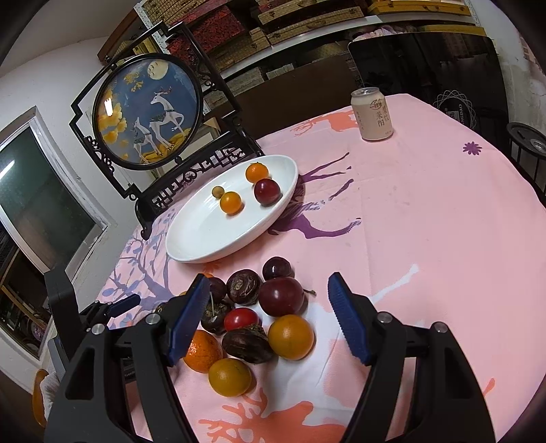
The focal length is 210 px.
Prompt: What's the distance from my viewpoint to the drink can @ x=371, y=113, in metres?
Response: about 0.287 metres

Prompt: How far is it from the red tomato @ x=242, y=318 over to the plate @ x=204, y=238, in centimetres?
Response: about 19.4 centimetres

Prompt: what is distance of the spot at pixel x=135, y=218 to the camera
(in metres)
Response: about 1.278 metres

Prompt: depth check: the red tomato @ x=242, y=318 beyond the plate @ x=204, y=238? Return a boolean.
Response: false

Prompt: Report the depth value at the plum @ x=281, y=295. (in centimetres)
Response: about 16.6 centimetres

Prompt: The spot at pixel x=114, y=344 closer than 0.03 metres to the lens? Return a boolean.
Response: false

